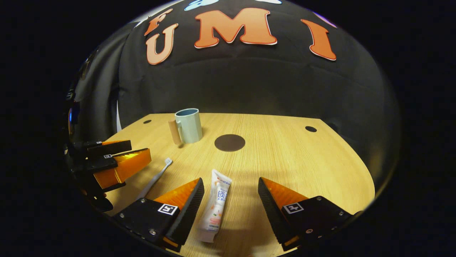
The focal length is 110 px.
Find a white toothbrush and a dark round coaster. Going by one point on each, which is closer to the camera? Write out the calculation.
White toothbrush: pixel (168, 161), depth ≈ 26.5 cm
Dark round coaster: pixel (230, 142), depth ≈ 34.0 cm
Compare the depths: 26.5 < 34.0
Closer: white toothbrush
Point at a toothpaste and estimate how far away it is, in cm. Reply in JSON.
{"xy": [216, 207], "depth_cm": 13.9}
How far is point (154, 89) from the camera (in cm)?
56.2
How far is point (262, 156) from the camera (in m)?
0.275
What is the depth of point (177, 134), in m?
0.302
